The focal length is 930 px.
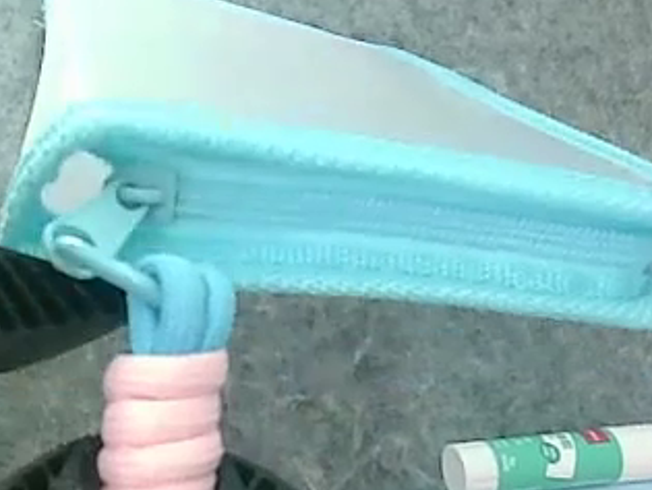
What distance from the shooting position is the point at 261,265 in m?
0.159

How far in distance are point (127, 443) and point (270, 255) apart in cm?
4.8

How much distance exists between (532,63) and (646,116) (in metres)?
0.052

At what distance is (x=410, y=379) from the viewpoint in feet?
1.101

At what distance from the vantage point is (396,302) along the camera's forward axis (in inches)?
13.58

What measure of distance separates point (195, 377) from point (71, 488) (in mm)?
22

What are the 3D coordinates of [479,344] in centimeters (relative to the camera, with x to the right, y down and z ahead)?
(5.5, 3.6, 34.7)

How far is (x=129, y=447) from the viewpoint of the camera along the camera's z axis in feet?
0.402

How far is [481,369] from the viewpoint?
34.5 centimetres

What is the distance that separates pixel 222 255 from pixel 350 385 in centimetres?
18.2

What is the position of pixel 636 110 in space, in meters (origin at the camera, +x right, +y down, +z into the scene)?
(0.121, -0.052, 0.392)

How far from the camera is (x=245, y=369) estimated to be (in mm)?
319

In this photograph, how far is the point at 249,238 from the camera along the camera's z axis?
0.514 feet

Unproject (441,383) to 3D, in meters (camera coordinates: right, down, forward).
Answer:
(0.041, 0.050, 0.339)

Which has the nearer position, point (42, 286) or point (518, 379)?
point (42, 286)

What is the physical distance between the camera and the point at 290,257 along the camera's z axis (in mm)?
161

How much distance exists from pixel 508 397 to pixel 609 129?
11.6cm

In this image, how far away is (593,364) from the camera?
0.359m

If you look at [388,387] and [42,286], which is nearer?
[42,286]

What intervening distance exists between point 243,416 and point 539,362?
11.3cm
